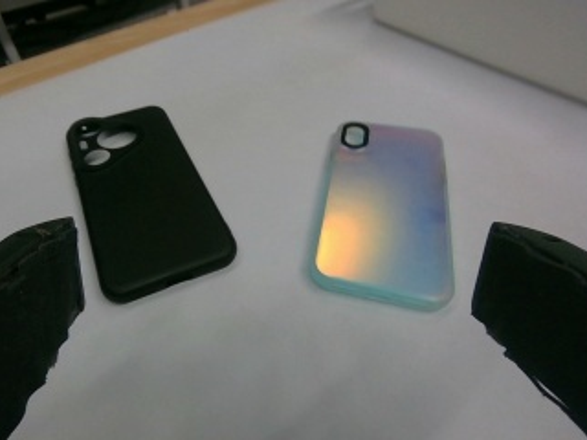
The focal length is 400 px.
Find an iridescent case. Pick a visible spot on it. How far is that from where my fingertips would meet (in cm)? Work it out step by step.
Where the fingertips would meet: at (274, 247), depth ~ 11.4 cm
Iridescent case: at (386, 215), depth ~ 24.7 cm
Ahead = object depth - fingertip depth = 24.7 - 11.4 = 13.3 cm
Right of the fingertips ~ 8.1 cm
Down from the fingertips ~ -1.1 cm
Distance = sqrt(ahead**2 + right**2 + down**2) = sqrt(13.3**2 + 8.1**2 + (-1.1)**2) = 15.6 cm
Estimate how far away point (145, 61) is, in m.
0.383
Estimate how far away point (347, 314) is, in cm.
20.5
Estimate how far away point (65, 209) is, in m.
0.258
